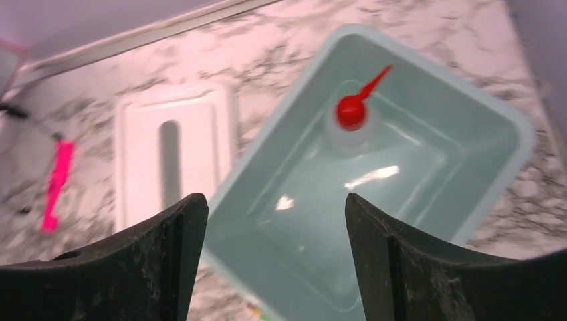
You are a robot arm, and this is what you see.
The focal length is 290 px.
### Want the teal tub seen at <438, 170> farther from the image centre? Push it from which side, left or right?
left

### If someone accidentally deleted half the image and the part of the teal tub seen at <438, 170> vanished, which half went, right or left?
right

